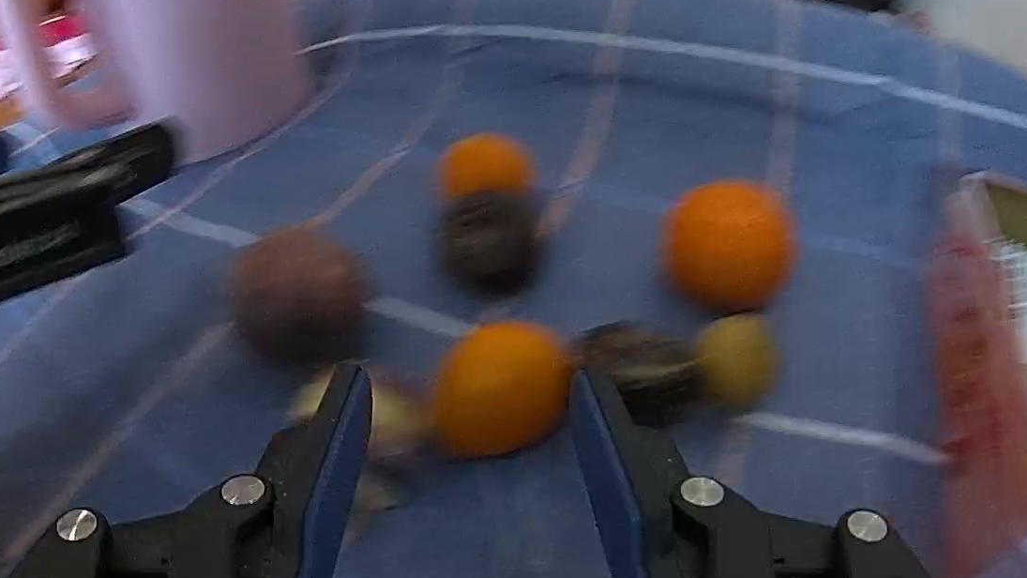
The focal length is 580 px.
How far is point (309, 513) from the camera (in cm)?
7.2
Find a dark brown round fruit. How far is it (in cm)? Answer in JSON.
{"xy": [300, 289], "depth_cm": 16.3}
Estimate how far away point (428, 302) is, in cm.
20.8
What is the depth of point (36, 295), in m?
0.227
